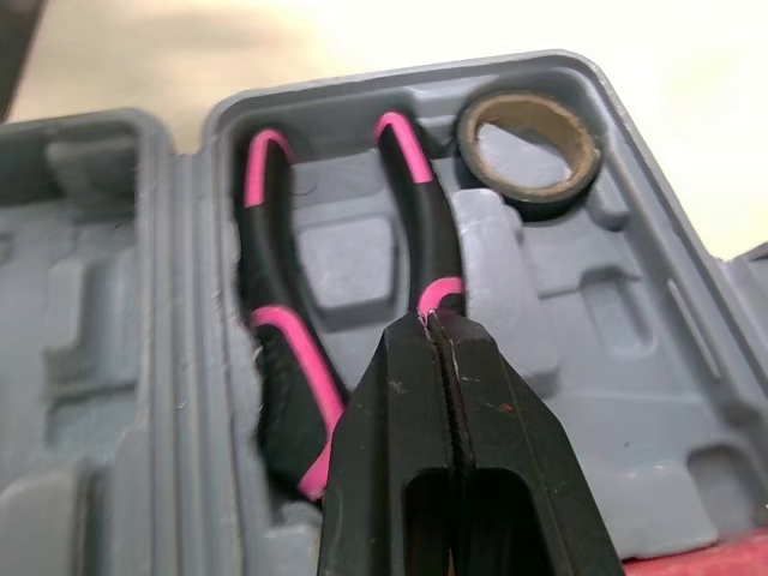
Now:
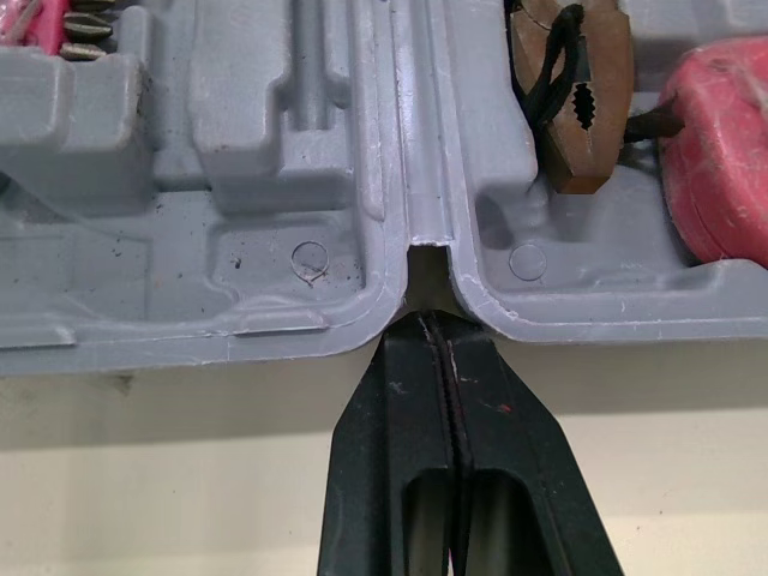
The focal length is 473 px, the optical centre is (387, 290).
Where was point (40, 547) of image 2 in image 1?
out of view
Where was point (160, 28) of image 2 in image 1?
out of view
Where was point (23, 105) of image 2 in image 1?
out of view
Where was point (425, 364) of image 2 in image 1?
on the gripper
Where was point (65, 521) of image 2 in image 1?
out of view
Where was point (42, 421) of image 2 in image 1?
out of view
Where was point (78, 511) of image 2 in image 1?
out of view
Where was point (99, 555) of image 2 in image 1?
out of view
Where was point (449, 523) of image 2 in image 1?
on the gripper
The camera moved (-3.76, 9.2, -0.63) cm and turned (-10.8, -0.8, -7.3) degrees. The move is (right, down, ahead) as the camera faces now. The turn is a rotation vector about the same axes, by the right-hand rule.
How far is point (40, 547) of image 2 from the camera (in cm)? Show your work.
Match in image 1: out of view, so can't triangulate
Depth ≈ 9.1 cm
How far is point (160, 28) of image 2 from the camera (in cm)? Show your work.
Match in image 1: out of view, so can't triangulate
Depth ≈ 10.5 cm
